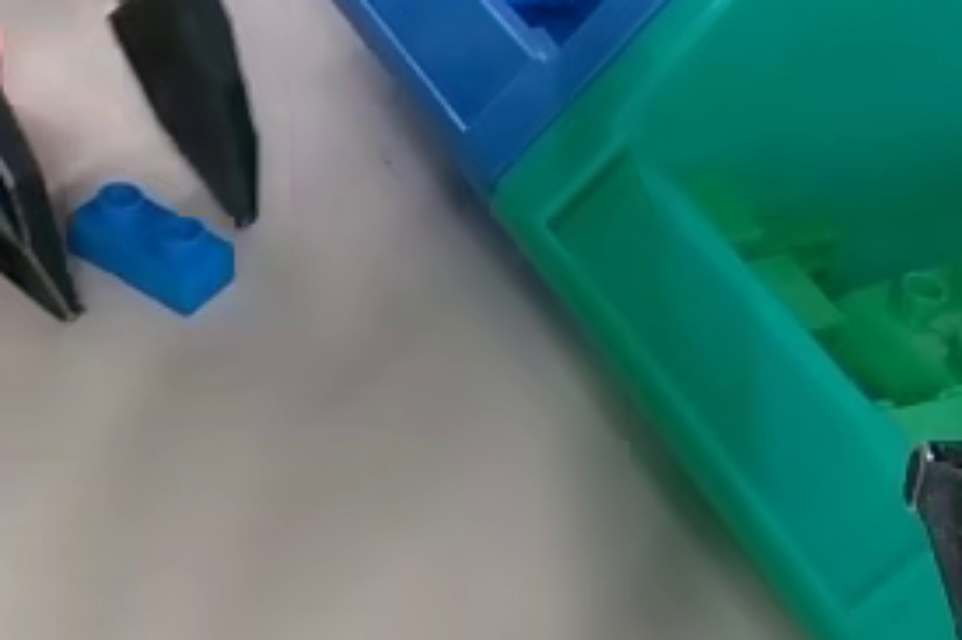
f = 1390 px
How much does the small blue block seen at x=127, y=236 measure along its longest side, in m?
=> 0.032m end to end.
What width must the gripper clear to close on the small blue block seen at x=127, y=236, in m?
=> I'd put it at 0.016m.
Distance of the small blue block seen at x=127, y=236 from the lens, in m?
=> Roughly 0.269m.
